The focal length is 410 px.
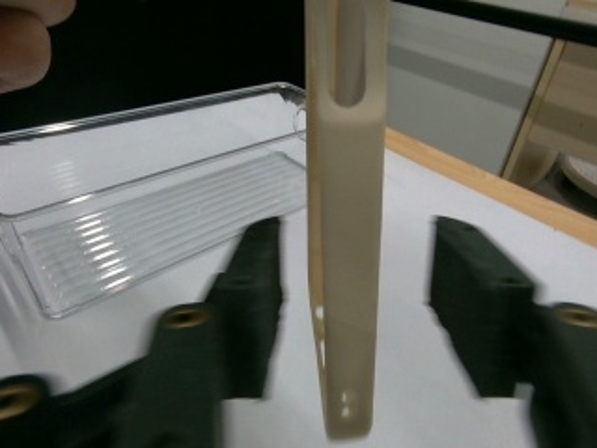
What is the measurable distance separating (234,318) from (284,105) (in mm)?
516

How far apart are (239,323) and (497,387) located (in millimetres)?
52

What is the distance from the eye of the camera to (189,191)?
362 millimetres

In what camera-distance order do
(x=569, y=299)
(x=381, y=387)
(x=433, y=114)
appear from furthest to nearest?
(x=433, y=114) → (x=569, y=299) → (x=381, y=387)

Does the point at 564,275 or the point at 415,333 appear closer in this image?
the point at 415,333

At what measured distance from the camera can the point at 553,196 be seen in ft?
5.432

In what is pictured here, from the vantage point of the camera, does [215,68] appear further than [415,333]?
Yes

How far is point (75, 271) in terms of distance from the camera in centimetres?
27.3

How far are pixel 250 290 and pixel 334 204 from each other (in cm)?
2.2

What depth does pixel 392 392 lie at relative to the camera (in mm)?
214

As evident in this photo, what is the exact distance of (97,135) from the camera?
1.476 feet

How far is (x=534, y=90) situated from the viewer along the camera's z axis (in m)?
1.251

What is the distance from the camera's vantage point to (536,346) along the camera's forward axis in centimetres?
6.7

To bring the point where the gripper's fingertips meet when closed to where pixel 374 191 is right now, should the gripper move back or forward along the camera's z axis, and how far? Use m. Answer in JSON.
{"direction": "back", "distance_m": 0.035}

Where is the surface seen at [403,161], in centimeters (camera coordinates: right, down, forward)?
(11.7, -6.9, 44.3)

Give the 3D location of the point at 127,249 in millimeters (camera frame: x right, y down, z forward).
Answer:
(-120, 18, 295)

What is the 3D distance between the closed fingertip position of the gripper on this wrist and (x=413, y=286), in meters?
0.186

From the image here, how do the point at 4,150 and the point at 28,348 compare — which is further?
the point at 4,150

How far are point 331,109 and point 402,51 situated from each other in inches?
64.98

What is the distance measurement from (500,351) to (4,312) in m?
0.271

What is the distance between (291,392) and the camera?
0.693ft

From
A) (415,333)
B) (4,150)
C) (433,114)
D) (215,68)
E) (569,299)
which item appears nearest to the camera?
(415,333)

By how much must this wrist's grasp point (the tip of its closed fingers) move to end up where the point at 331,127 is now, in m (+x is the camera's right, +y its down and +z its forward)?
(-0.010, -0.024, -0.039)

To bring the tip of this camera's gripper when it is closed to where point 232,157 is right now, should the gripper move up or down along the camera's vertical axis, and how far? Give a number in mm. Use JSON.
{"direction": "up", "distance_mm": 74}

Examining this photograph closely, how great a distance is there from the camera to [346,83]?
0.071m

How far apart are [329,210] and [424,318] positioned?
0.206 m

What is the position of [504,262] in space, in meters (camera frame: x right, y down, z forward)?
(0.041, 0.008, 0.078)
